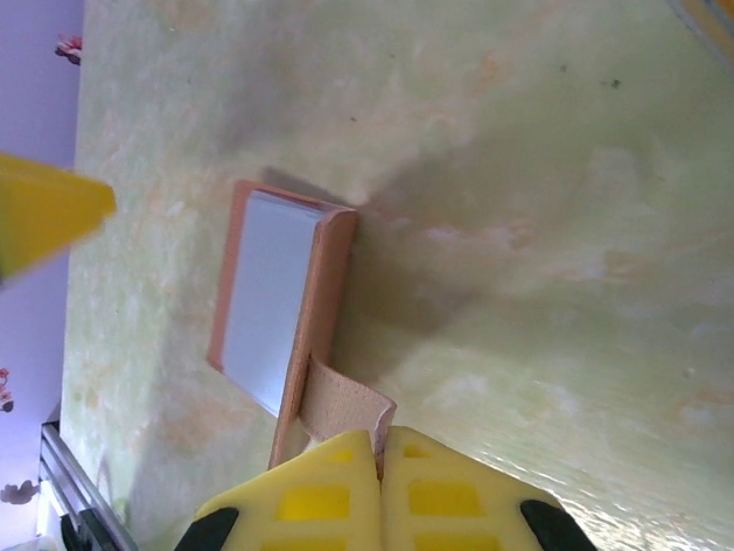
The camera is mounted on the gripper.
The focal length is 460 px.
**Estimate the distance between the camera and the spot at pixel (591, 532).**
4.9 inches

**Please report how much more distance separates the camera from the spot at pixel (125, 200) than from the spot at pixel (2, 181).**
10.2 inches

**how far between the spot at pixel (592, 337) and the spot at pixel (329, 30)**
7.0 inches

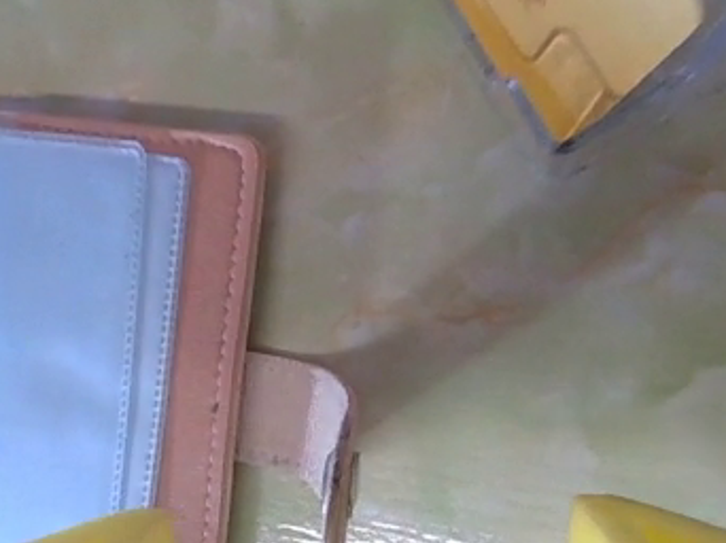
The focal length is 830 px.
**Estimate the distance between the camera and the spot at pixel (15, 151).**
6.6 inches

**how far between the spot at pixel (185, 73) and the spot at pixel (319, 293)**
2.1 inches

